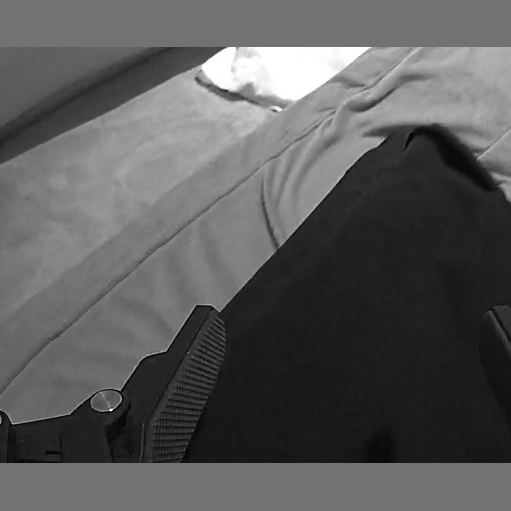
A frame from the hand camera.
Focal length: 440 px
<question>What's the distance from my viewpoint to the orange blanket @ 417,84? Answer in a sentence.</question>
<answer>The camera sees the orange blanket @ 417,84 at a depth of 14.7 in.</answer>
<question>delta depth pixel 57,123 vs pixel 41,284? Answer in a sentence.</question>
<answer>The depth of pixel 57,123 exceeds that of pixel 41,284 by 2.9 in.</answer>
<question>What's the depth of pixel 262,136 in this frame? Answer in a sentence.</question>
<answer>The image puts pixel 262,136 at a depth of 14.9 in.</answer>
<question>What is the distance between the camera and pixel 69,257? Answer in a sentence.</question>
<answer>Pixel 69,257 has a depth from the camera of 12.1 in.</answer>
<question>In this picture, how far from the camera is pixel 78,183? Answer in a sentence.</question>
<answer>The z-distance from the camera to pixel 78,183 is 13.4 in.</answer>
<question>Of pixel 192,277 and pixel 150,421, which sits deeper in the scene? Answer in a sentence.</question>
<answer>Ranking pixel 192,277 and pixel 150,421 by depth, the farther comes out as pixel 192,277.</answer>
